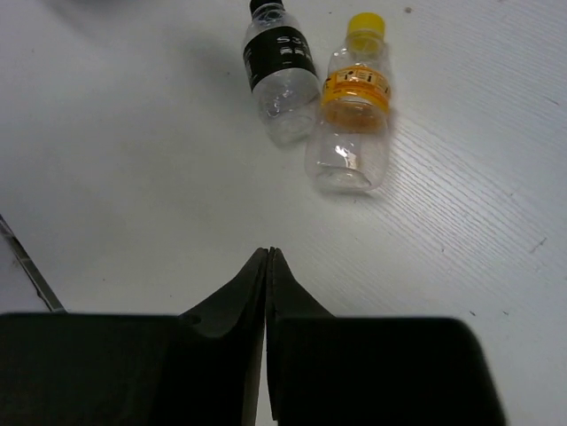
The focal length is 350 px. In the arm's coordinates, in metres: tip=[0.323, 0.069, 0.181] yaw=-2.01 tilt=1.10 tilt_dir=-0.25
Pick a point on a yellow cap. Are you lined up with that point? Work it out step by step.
Yellow cap: pixel (367, 24)
Where the gripper would land if lowered vertically: (342, 270)
Gap right in the picture ≈ 0.033 m
Gap up in the picture ≈ 0.199 m
Picture right, in the arm's axes = (cos(yaw), sin(yaw)) = (cos(-2.01), sin(-2.01)) = (-0.425, -0.905)
Picture up, in the arm's axes = (-sin(yaw), cos(yaw)) = (0.905, -0.425)
Move = gap right * picture right + gap up * picture up = 0.033 * (-0.425, -0.905) + 0.199 * (0.905, -0.425) = (0.166, -0.114) m
New position = tip + move = (0.323, 0.069) + (0.166, -0.114) = (0.489, -0.045) m
Distance to move = sqrt(0.166^2 + (-0.114)^2) = 0.201 m
Lined up (within 0.02 m)? 0.201 >= 0.02, so no
